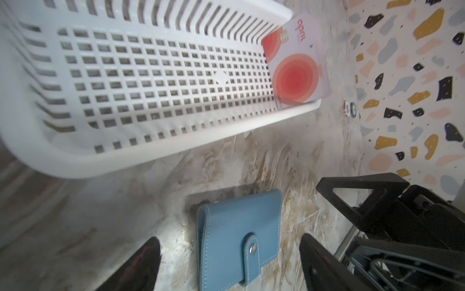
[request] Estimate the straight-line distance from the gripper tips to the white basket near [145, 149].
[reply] Estimated at 0.068 metres.
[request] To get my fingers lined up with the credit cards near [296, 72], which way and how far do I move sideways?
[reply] Approximately 0.082 metres right.
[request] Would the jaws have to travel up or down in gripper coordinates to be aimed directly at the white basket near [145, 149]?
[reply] You'd move up.
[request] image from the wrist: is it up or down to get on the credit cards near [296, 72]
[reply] Up, in the camera frame.
